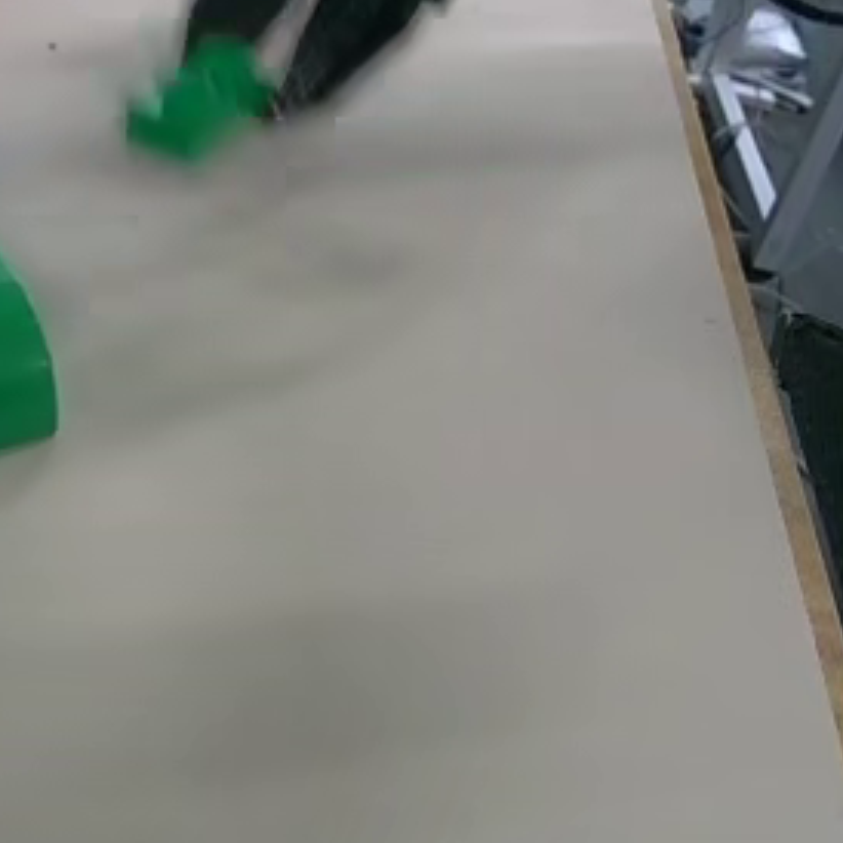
Input: Jaw opening for the green block at (213, 96) (meters)? Return JSON.
Output: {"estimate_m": 0.017}
Input: How far does the green block at (213, 96) extend at its longest (meters)? Return JSON.
Output: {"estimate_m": 0.029}
Input: What depth does the camera see the green block at (213, 96) at (meters)? Return JSON.
Output: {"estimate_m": 0.239}
